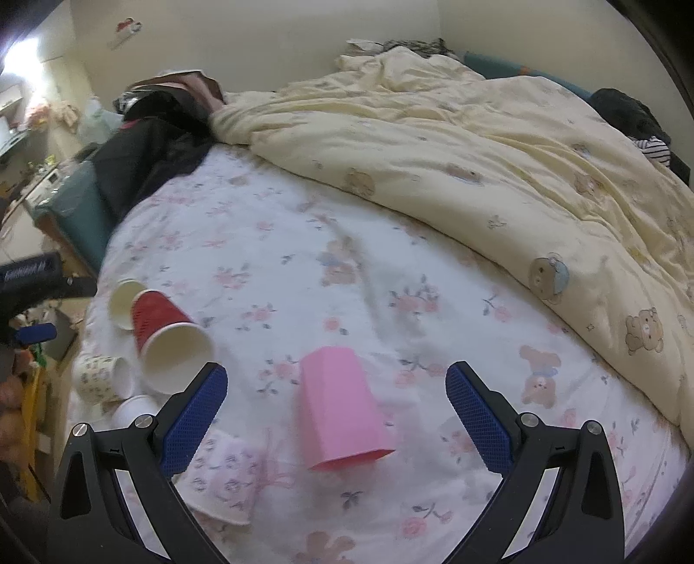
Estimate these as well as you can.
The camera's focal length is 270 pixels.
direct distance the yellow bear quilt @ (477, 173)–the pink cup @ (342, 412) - 0.33 m
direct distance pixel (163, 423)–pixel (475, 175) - 0.39 m
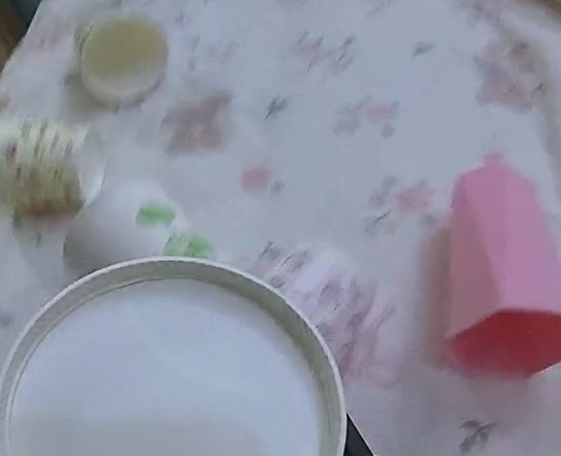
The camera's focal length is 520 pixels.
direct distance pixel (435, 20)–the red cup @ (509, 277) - 0.29 m
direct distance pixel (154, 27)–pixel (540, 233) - 0.31 m
